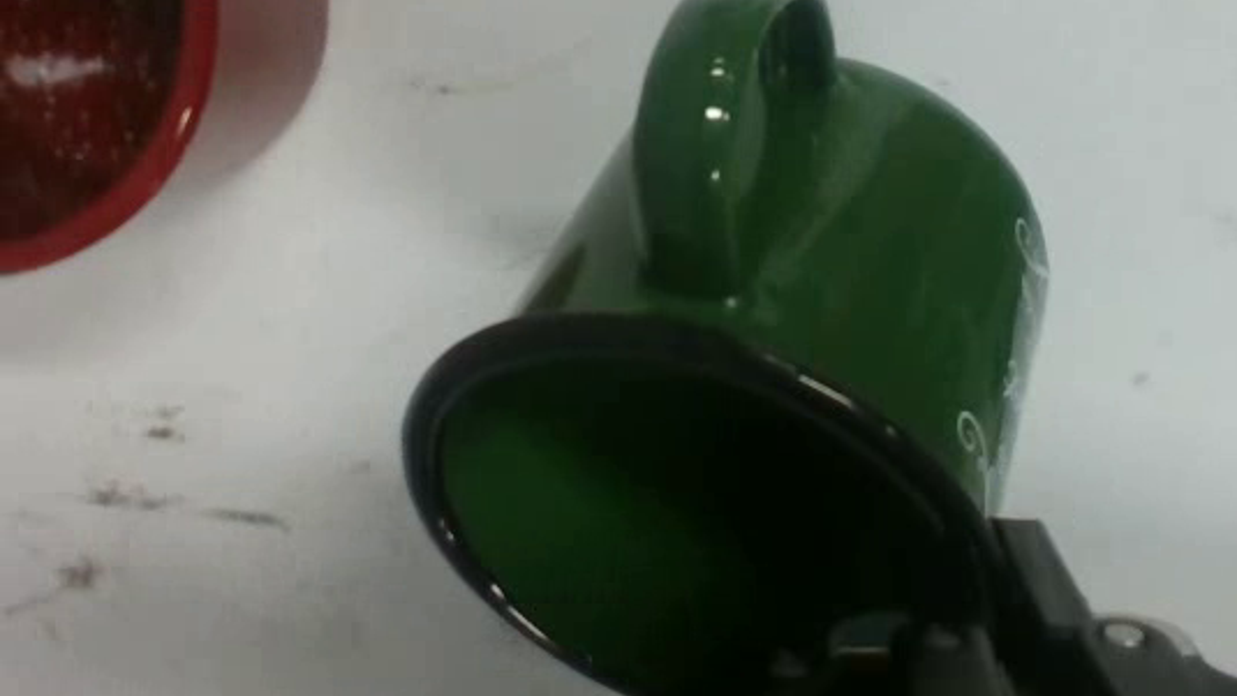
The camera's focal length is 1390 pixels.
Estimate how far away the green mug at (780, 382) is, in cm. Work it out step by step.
True size ≈ 9.8 cm
Edges: (583, 670), (962, 117)
Apparent size = √((962 - 583)² + (670 - 117)²) = 670 px
Distance from the camera = focal length · true size / apparent size = 1390 · 9.8 / 670 = 20.3 cm
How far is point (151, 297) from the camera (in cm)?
33.3
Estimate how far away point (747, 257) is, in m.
0.154
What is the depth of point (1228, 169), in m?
0.323
